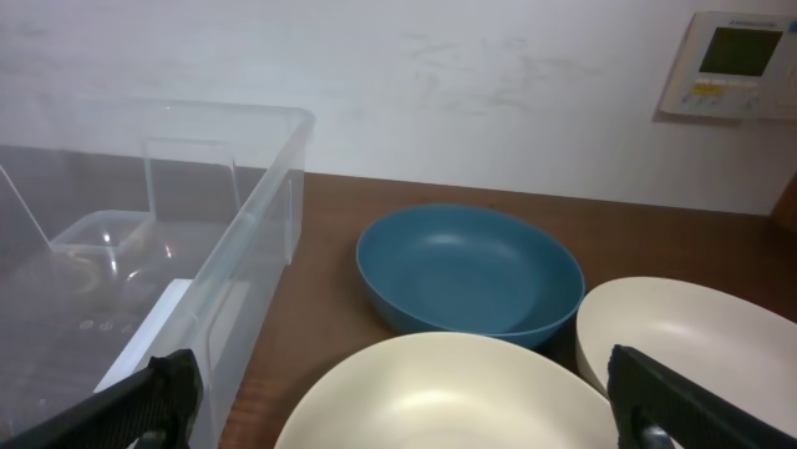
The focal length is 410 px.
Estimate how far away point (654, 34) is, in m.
0.513
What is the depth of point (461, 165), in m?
0.614
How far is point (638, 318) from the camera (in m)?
0.348
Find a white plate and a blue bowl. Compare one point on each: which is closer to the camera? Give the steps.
White plate: pixel (438, 391), depth ≈ 28.1 cm
Blue bowl: pixel (466, 272), depth ≈ 42.1 cm
Comparison: 28.1 < 42.1
Closer: white plate
